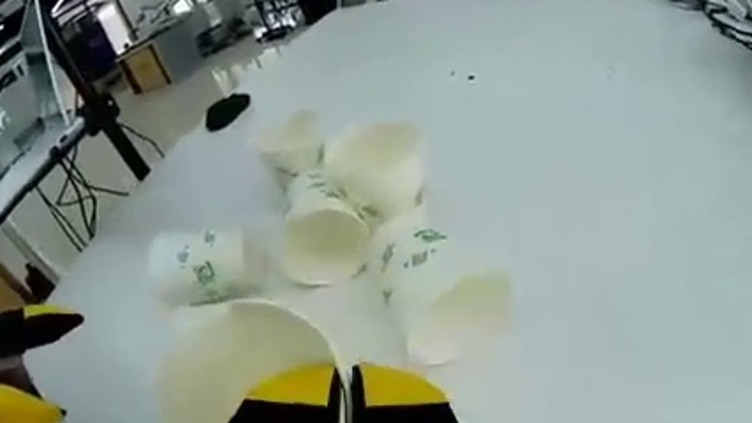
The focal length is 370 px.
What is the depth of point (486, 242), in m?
0.274
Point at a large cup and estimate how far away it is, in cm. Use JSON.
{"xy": [449, 304], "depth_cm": 19.0}
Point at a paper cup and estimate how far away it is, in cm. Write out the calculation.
Position in the image: (374, 163)
Edge pixels: (326, 171), (423, 171)
Span in the image = 423 - 326 = 97 px
True span ~ 7.0 cm
Distance = focal length * true span / span in the image = 370 * 7.0 / 97 = 26.7 cm
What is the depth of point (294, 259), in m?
0.282
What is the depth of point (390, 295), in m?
0.214
